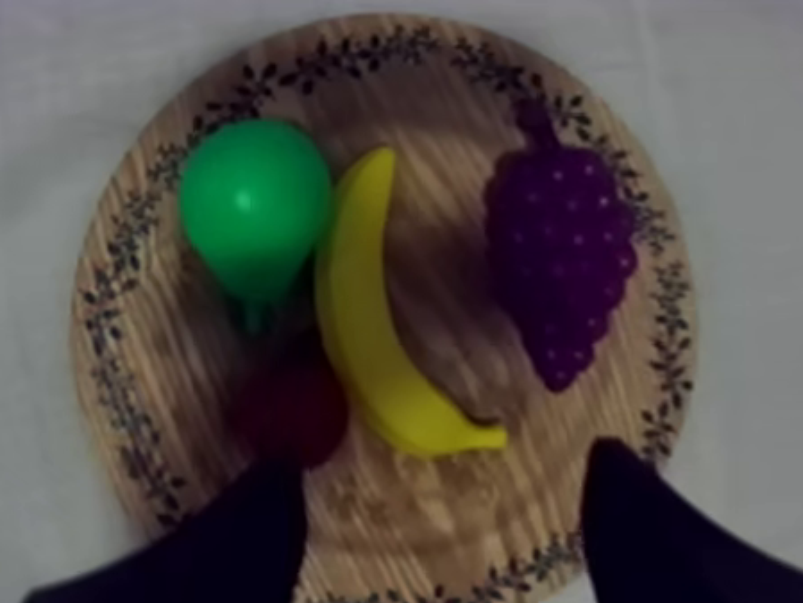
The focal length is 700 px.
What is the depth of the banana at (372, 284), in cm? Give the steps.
Actual size ≈ 12.2 cm
Edge pixels: (336, 192), (440, 453)
Size in the image = √((440 - 336)² + (453 - 192)²) = 281 px
Distance from the camera = focal length · actual size / size in the image = 700 · 12.2 / 281 = 30.4 cm
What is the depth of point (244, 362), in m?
0.305
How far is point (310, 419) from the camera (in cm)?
27.5
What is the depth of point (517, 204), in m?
0.293
